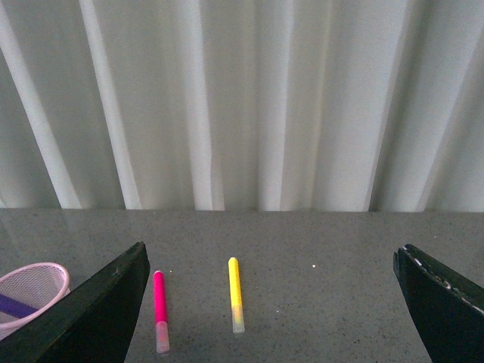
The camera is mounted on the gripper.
Query: Say whether the pink pen is less than 27 cm from the pincer tips. (Y/N)
Result: N
